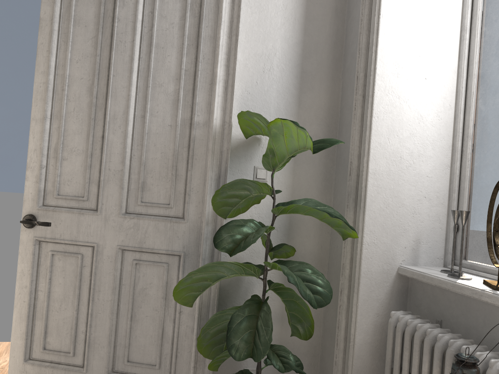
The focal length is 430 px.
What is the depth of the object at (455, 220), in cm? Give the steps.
Opposite edges: (459, 210), (447, 273)
True size ≈ 29.4 cm
Size in pixels = √((459 − 447)² + (273 − 210)²) = 64 px
Depth = focal length × true size / size in pixels = 430 × 29.4 / 64 = 197.5 cm
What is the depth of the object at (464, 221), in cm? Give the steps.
Opposite edges: (469, 211), (457, 279)
True size ≈ 29.6 cm
Size in pixels = √((469 − 457)² + (279 − 211)²) = 69 px
Depth = focal length × true size / size in pixels = 430 × 29.6 / 69 = 184.5 cm
